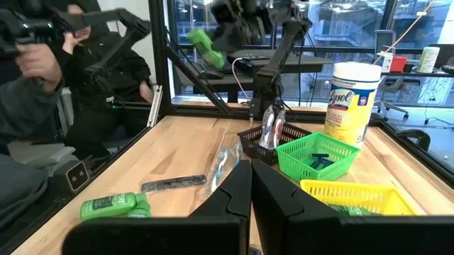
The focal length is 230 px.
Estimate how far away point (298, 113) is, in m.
0.823
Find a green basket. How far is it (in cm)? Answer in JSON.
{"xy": [319, 141], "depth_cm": 56.8}
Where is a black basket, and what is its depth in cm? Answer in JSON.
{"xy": [294, 133], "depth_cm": 61.5}
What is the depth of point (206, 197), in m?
0.434
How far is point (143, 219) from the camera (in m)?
0.035
